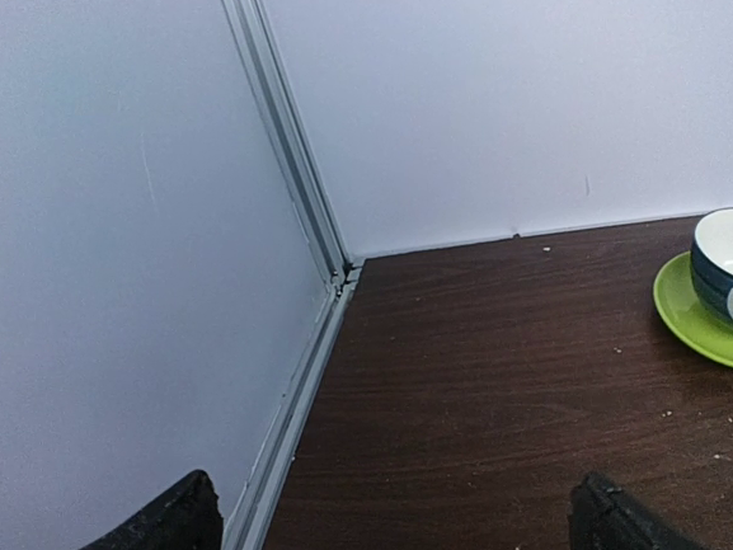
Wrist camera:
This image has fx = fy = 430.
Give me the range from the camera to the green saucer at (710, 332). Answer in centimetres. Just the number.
23.9

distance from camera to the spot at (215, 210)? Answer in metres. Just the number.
0.331

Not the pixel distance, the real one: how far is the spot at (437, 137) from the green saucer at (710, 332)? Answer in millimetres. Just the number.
325

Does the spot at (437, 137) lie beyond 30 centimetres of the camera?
Yep.

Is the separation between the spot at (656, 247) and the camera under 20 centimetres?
Nope.

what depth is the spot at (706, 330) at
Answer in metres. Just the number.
0.242

